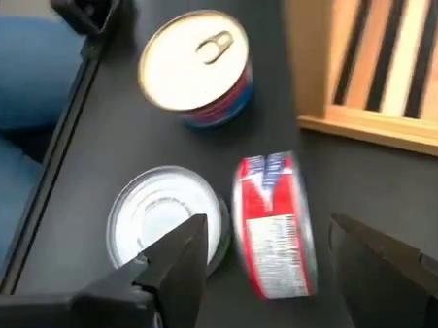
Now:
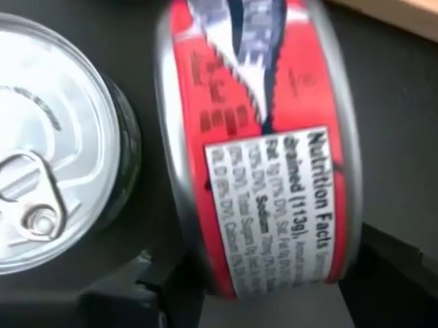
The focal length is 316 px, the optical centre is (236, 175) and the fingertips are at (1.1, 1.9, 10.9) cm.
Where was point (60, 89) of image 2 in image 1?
[196, 199]
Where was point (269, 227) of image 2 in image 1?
[271, 253]
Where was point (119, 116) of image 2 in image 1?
[221, 210]
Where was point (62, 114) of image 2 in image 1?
[193, 209]
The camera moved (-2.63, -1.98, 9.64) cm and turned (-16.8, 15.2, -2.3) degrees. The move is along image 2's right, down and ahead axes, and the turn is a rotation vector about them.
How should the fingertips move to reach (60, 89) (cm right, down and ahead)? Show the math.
Same point in image 1: (196, 199)
Lens distortion: small
Corrected for the turn = (196, 199) rotated by (16.8, -15.2, 2.3) degrees = (104, 99)
Disparity in x = 104 - 60 = 44 px
Pixels from centre = 104 - 236 = -132 px
Depth = (focal length · move right - pixels from centre · move ahead) / disparity = (316 · (-2.63) - (-132) · 9.64) / 44 = (-831.08 - (-1272.48)) / 44 = 441.4 / 44 = 10.0 cm
Right of the camera = (x - centre x) · depth / focal length = (60 - 236) · 10.0 / 316 = -5.6 cm
Down from the camera = (y - centre y) · depth / focal length = (89 - 175) · 10.0 / 316 = -2.7 cm
Offset = (right, down, depth) - fingertips = (-5.6, -2.7, 10.0) - (1.1, 1.9, 10.9) = (-6.7, -4.6, -0.9) cm
Would closing now pinch that exact spot? no
